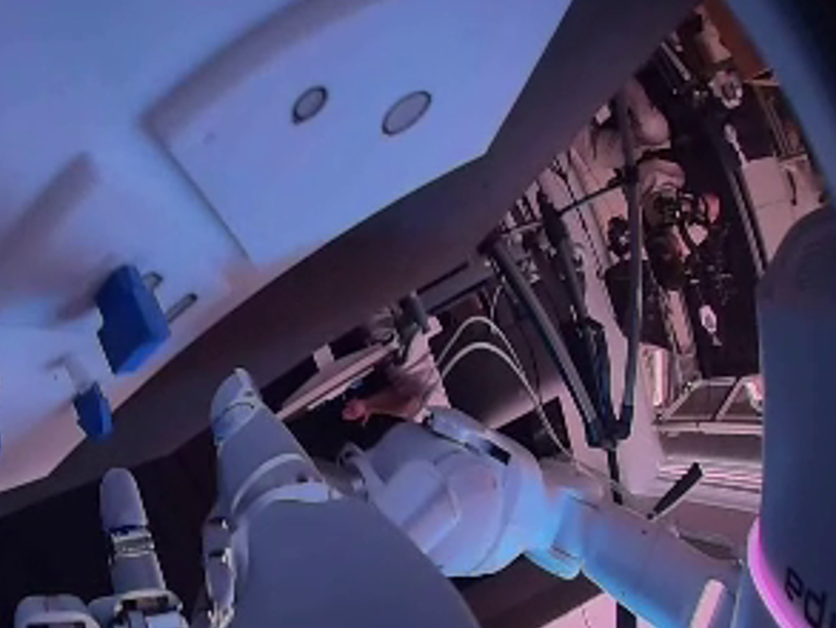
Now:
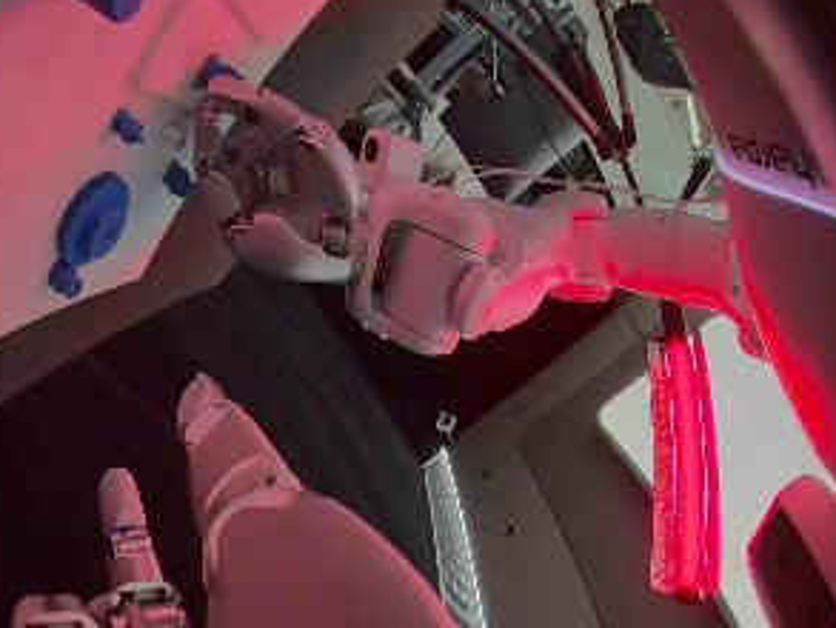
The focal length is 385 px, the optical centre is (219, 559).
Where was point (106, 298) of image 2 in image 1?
out of view
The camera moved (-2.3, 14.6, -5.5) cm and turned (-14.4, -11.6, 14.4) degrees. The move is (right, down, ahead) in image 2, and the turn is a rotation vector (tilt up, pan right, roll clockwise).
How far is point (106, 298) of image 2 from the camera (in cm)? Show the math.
Same point in image 1: out of view, so can't triangulate
Depth by eye ~ 37.1 cm
